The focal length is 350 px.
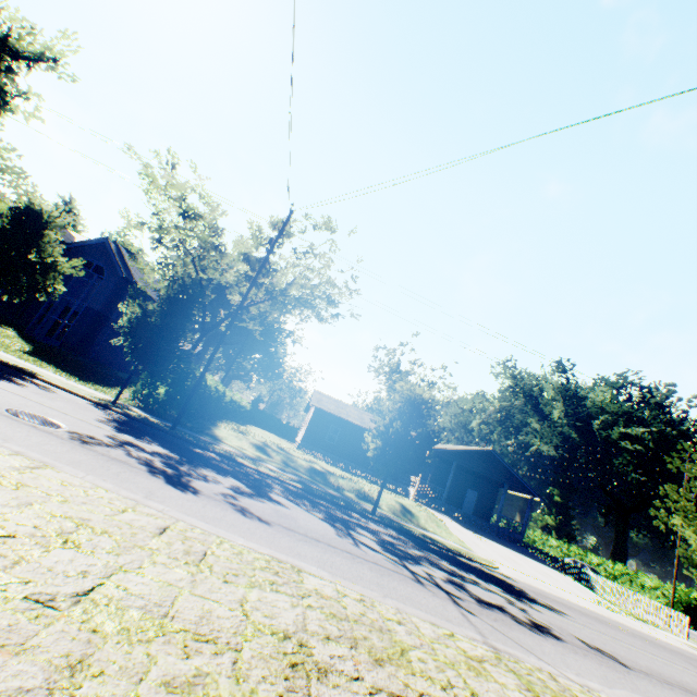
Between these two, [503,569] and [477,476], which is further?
[477,476]

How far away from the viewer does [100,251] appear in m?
27.1

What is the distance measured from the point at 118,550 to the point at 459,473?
35269mm

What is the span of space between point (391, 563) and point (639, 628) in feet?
54.0

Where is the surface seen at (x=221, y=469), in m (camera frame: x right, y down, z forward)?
(-4.04, 3.87, 11.09)

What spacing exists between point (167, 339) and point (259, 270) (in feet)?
17.3

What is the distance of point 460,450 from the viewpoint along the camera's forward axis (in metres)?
29.5

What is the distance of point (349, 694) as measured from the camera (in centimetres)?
307

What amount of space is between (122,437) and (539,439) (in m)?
80.1

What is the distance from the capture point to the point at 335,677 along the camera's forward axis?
3.20 m

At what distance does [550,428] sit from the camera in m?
70.1

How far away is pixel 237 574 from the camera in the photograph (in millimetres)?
4277

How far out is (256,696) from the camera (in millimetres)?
2605

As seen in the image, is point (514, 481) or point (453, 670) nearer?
point (453, 670)

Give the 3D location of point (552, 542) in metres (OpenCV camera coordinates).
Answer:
(28.47, 27.11, 48.59)

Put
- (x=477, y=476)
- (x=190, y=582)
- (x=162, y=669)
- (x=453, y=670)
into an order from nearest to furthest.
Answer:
(x=162, y=669) < (x=190, y=582) < (x=453, y=670) < (x=477, y=476)

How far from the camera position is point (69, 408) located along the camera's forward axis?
34.0ft

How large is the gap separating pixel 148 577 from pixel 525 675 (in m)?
5.46

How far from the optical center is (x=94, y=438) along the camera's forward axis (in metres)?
8.15

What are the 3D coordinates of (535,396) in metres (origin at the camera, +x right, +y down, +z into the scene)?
(41.43, 10.75, 77.31)

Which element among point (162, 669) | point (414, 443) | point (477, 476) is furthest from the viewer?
point (477, 476)

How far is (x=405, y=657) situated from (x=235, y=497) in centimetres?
546

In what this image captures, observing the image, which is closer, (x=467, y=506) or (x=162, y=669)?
(x=162, y=669)
